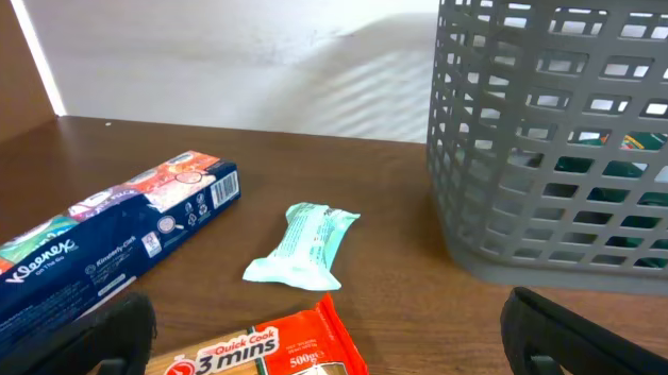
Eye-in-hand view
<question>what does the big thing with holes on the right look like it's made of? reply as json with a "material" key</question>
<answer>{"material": "plastic"}</answer>
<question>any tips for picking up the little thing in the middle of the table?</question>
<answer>pinch it gently, don't tear it</answer>
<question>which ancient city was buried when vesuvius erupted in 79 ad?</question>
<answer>pompeii</answer>
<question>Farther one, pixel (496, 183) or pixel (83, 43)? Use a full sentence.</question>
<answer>In terms of distance to the camera, between pixel (496, 183) and pixel (83, 43) the larger belongs to pixel (83, 43).</answer>
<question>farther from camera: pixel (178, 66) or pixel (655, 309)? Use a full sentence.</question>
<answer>Checking pixel (178, 66) against pixel (655, 309), the farther from the camera turns out to be pixel (178, 66).</answer>
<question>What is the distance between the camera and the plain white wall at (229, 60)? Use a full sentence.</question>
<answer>The distance between the lens and the plain white wall at (229, 60) is 559 mm.</answer>
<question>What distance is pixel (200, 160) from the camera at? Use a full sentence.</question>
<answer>From the lens, pixel (200, 160) is about 399 mm away.</answer>
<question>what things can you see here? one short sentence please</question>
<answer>there's a kleenex pack, a small pale green packet, a red quick cook food packet and a grey basket on a brown table.</answer>
